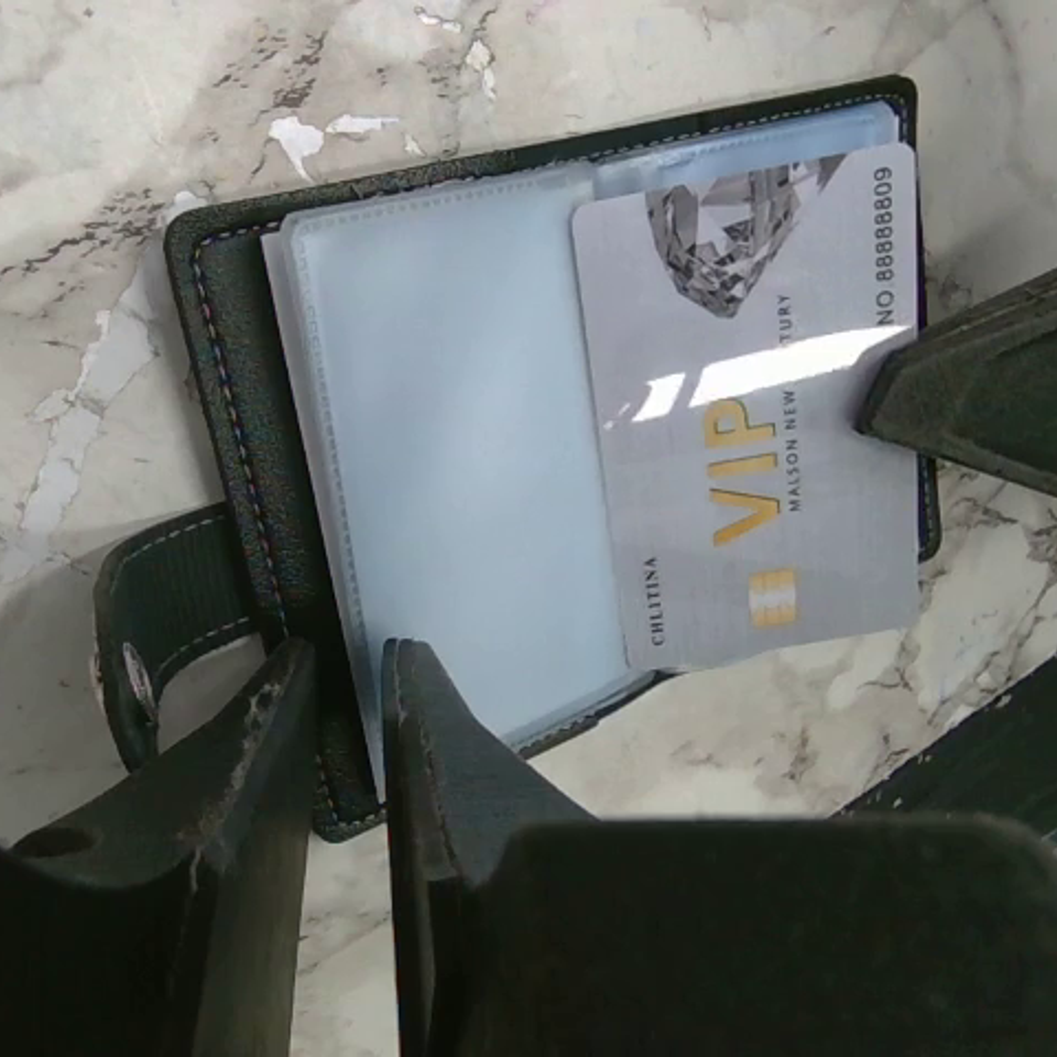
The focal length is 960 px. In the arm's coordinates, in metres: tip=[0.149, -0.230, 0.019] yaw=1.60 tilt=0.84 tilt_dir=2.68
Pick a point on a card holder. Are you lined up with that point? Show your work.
Card holder: pixel (265, 593)
Going straight down, the gripper lands at: (355, 660)
Gap right in the image ≈ -0.013 m
Gap up in the image ≈ 0.011 m
Image right, in the arm's axes = (cos(yaw), sin(yaw)) = (cos(1.60), sin(1.60)) = (-0.029, 1.000)
Image up, in the arm's axes = (-sin(yaw), cos(yaw)) = (-1.000, -0.029)
Move = gap right · image right + gap up · image up = -0.013 · (-0.029, 1.000) + 0.011 · (-1.000, -0.029) = (-0.011, -0.013) m
Goal = tip + move = (0.149, -0.230) + (-0.011, -0.013) = (0.138, -0.243) m
Length of the move = √((-0.011)² + (-0.013)²) = 0.017 m
Lined up (within 0.02 m)? 0.017 < 0.02, so yes
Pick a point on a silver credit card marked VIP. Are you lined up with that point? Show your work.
Silver credit card marked VIP: pixel (745, 269)
Going straight down, the gripper lands at: (355, 660)
Gap right in the image ≈ 0.069 m
Gap up in the image ≈ 0.062 m
Image right, in the arm's axes = (cos(yaw), sin(yaw)) = (cos(1.60), sin(1.60)) = (-0.029, 1.000)
Image up, in the arm's axes = (-sin(yaw), cos(yaw)) = (-1.000, -0.029)
Move = gap right · image right + gap up · image up = 0.069 · (-0.029, 1.000) + 0.062 · (-1.000, -0.029) = (-0.064, 0.067) m
Goal = tip + move = (0.149, -0.230) + (-0.064, 0.067) = (0.085, -0.163) m
Length of the move = √((-0.064)² + 0.067²) = 0.093 m
Lined up (within 0.02 m)? 0.093 ≥ 0.02, so no
